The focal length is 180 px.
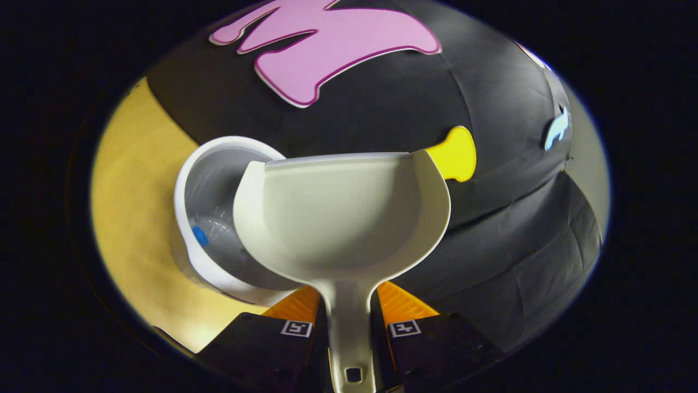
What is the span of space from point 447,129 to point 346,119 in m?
0.240

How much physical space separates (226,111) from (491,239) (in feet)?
3.119

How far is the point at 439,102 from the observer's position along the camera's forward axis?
28.6cm

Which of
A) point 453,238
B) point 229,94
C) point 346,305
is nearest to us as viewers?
point 346,305

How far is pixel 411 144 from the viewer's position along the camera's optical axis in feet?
1.214

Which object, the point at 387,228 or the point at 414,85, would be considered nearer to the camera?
the point at 387,228

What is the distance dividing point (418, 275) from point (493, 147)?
526 mm

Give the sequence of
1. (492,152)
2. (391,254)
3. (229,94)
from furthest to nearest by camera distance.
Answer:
(492,152) → (229,94) → (391,254)

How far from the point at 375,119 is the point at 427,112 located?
118 mm

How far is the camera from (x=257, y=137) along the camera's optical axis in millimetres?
352

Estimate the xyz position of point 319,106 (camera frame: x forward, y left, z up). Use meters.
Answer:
(0.308, 0.063, 0.222)

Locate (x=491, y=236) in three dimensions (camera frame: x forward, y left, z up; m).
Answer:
(0.485, -0.531, -0.150)

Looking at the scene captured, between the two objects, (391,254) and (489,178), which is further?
(489,178)

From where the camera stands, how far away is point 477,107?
0.276 m

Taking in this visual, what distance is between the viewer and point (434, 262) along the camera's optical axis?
51.7 centimetres

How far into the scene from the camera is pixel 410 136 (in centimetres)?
35.5

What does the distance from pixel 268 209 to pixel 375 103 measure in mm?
301

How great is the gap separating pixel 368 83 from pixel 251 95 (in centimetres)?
25.3

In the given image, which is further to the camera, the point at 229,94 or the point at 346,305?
the point at 229,94

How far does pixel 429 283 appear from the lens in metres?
0.512

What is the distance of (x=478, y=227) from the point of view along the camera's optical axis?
508 millimetres

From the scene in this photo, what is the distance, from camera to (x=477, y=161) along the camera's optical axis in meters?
0.387

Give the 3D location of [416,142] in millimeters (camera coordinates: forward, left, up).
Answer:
(365, -156, 153)
